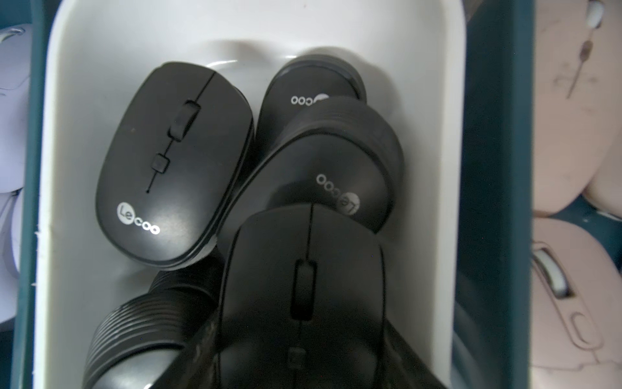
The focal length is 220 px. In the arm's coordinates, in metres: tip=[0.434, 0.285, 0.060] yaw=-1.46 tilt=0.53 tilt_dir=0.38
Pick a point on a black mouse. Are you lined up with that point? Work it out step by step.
Black mouse: pixel (303, 293)
Where the gripper would land: (300, 319)
Error right in the image: about 0.005 m
Error up in the image: about 0.021 m
Image right, in the arm's axes = (cos(yaw), sin(yaw)) = (cos(-1.46), sin(-1.46)) = (0.111, -0.994)
Image up, in the arm's axes = (-sin(yaw), cos(yaw)) = (0.994, 0.111)
Move = error right * image right + error up * image up = 0.005 * (0.111, -0.994) + 0.021 * (0.994, 0.111) = (0.021, -0.003) m
Target = tip + move = (0.434, 0.285) + (0.021, -0.003) = (0.455, 0.282) m
Length of the move = sqrt(0.021^2 + (-0.003)^2) = 0.021 m
Lined up (within 0.02 m)? 0.021 >= 0.02, so no
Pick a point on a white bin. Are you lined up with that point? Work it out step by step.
White bin: pixel (400, 39)
Where the gripper would land: (300, 319)
Error right in the image: about 0.040 m
Error up in the image: about 0.107 m
Image right, in the arm's axes = (cos(yaw), sin(yaw)) = (cos(-1.46), sin(-1.46)) = (0.111, -0.994)
Image up, in the arm's axes = (-sin(yaw), cos(yaw)) = (0.994, 0.111)
Move = error right * image right + error up * image up = 0.040 * (0.111, -0.994) + 0.107 * (0.994, 0.111) = (0.111, -0.028) m
Target = tip + move = (0.434, 0.285) + (0.111, -0.028) = (0.545, 0.257) m
Length of the move = sqrt(0.111^2 + (-0.028)^2) = 0.114 m
Lined up (within 0.02 m)? 0.114 >= 0.02, so no
